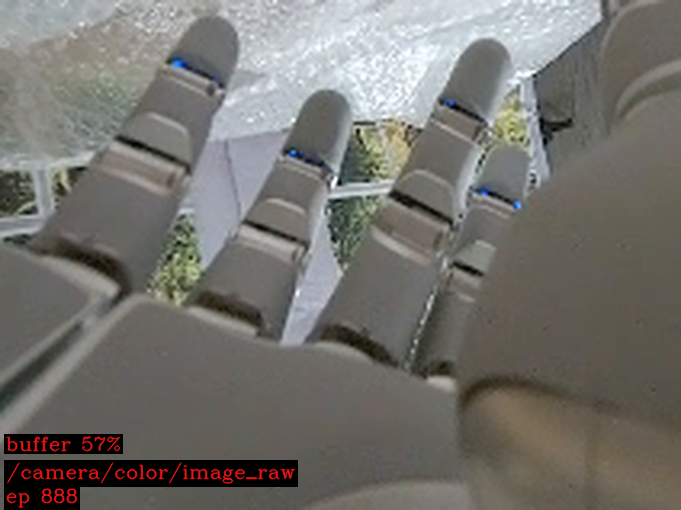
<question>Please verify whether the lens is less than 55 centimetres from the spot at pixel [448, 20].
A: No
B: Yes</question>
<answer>B</answer>
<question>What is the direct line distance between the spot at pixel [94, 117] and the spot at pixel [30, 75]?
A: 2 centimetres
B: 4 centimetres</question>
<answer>B</answer>
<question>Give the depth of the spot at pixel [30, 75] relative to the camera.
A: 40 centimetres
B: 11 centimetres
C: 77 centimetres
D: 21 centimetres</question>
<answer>A</answer>
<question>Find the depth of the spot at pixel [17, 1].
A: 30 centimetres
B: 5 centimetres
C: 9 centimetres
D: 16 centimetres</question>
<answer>A</answer>
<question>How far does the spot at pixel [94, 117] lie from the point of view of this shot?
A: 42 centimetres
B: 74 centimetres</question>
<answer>A</answer>
